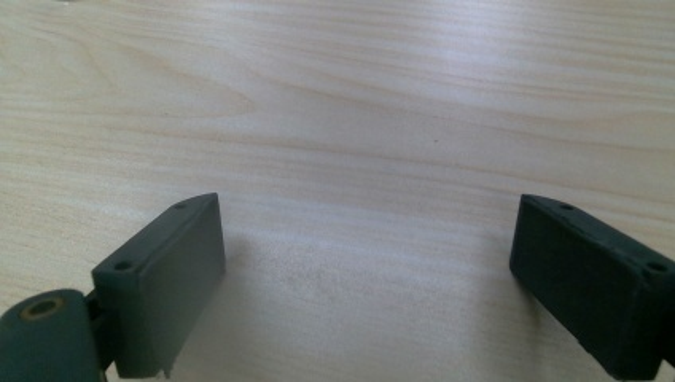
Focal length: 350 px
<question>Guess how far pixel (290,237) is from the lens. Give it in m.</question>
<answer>Maybe 0.11 m.</answer>
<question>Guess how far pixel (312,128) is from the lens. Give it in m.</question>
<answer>Maybe 0.13 m.</answer>
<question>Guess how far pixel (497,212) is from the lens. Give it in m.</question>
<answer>Maybe 0.11 m.</answer>
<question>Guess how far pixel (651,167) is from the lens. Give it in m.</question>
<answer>Maybe 0.12 m.</answer>
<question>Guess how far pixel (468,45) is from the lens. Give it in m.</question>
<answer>Maybe 0.15 m.</answer>
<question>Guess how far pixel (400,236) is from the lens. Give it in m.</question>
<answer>Maybe 0.11 m.</answer>
